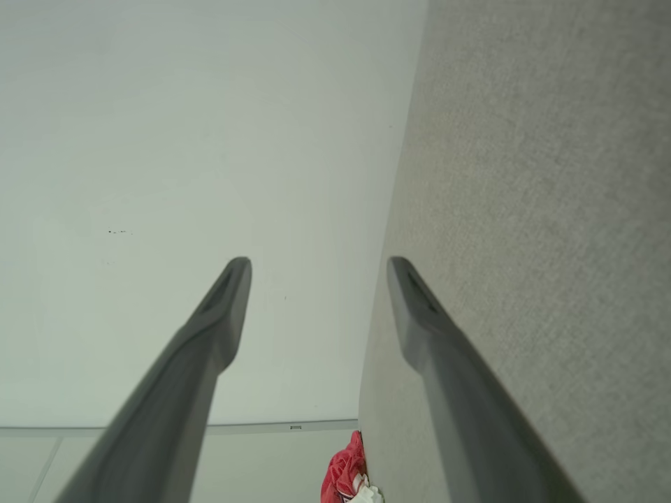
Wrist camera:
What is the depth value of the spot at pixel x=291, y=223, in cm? 70 cm
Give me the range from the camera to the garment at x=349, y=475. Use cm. 60 cm
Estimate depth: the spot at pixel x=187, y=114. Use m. 0.56 m
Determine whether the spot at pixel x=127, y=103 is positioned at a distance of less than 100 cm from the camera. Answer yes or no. Yes
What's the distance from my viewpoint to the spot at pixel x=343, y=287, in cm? 81 cm
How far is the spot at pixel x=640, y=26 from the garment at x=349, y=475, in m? 0.68 m
